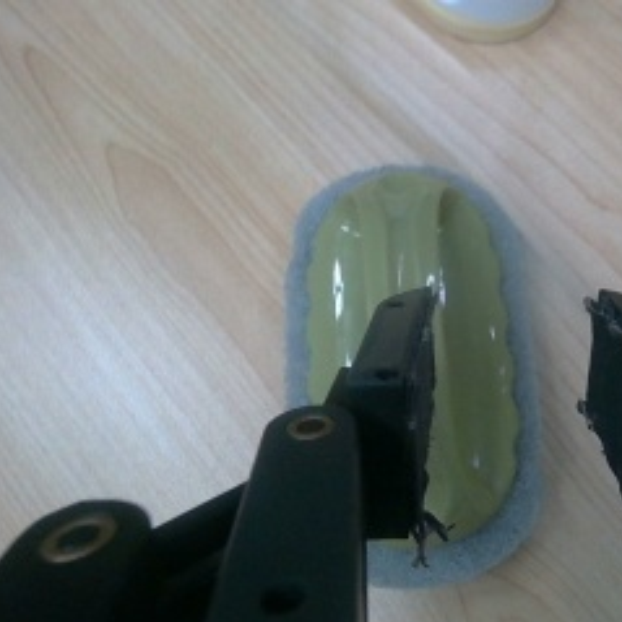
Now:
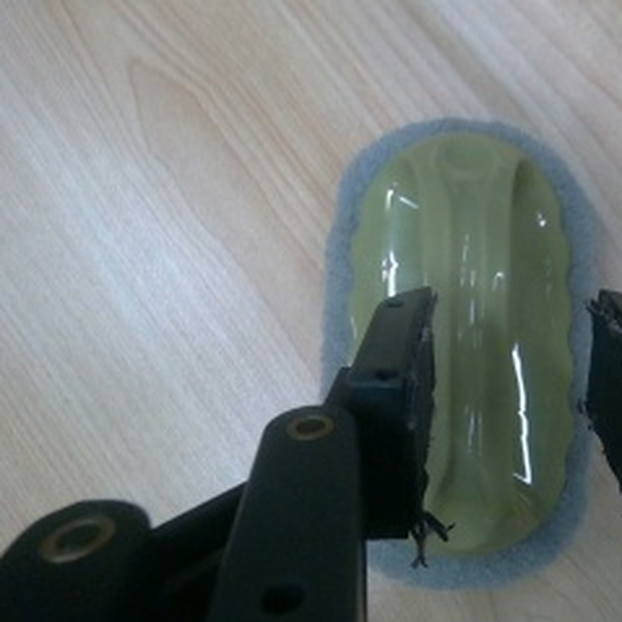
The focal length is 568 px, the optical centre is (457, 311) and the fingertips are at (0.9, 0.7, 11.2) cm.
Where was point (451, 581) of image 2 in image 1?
[417, 575]
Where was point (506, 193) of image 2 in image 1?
[433, 214]
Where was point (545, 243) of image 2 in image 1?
[477, 261]
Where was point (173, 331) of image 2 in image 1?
[147, 374]
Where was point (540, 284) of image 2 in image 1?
[475, 299]
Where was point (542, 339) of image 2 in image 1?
[482, 348]
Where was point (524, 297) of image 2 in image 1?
[460, 307]
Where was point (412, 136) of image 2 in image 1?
[354, 181]
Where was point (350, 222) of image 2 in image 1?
[305, 257]
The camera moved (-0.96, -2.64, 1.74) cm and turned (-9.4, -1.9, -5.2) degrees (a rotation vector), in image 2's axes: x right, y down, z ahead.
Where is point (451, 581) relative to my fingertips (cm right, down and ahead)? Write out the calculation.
Match in image 1: (417, 575)
Lens distortion: small
Without the rotation = (417, 575) rotated by (9.4, 1.9, 5.2) degrees = (419, 465)
Shift in y = 465 - 581 = -116 px
Pixels from centre = 465 - 311 = 154 px
Depth = (focal length * move down - pixels from centre * move ahead) / shift = (568 * (-2.64) - 154 * 1.74) / (-116) = (-1499.52 - 267.96) / (-116) = -1767.48 / (-116) = 15.2 cm
Right of the camera = (x - centre x) * depth / focal length = (451 - 457) * 15.2 / 568 = -0.2 cm
Down from the camera = (y - centre y) * depth / focal length = (581 - 311) * 15.2 / 568 = 7.2 cm
From the fingertips = (right, down, depth) - fingertips = (-0.2, 7.2, 15.2) - (0.9, 0.7, 11.2) = (-1.1, 6.5, 4.0) cm
Between the fingers? no
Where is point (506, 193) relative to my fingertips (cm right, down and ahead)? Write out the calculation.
Match in image 1: (433, 214)
Lens distortion: small
Without the rotation = (433, 214) rotated by (9.4, 1.9, 5.2) degrees = (465, 114)
Shift in y = 114 - 193 = -79 px
Pixels from centre = 114 - 311 = -197 px
Depth = (focal length * move down - pixels from centre * move ahead) / shift = (568 * (-2.64) - (-197) * 1.74) / (-79) = (-1499.52 - (-342.78)) / (-79) = -1156.74 / (-79) = 14.6 cm
Right of the camera = (x - centre x) * depth / focal length = (506 - 457) * 14.6 / 568 = 1.3 cm
Down from the camera = (y - centre y) * depth / focal length = (193 - 311) * 14.6 / 568 = -3.0 cm
From the fingertips = (right, down, depth) - fingertips = (1.3, -3.0, 14.6) - (0.9, 0.7, 11.2) = (0.4, -3.7, 3.4) cm
Between the fingers? no
